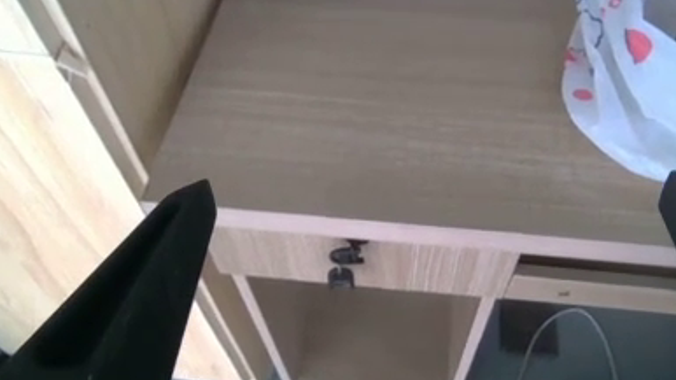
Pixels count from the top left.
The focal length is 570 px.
Looking through the camera, the spot at pixel (114, 156) is about 489 mm away.
Looking through the camera, the spot at pixel (592, 309) is about 1104 mm away.
Along the camera's viewing axis, the spot at pixel (6, 242) is 662 mm out.
The estimated depth of the spot at pixel (4, 126) from the camera is 480 mm.
Of the two, the spot at pixel (169, 93) and the spot at pixel (673, 358), the farther is the spot at pixel (673, 358).
Going straight from the spot at pixel (673, 358) to the spot at pixel (169, 93) covers 1006 mm.
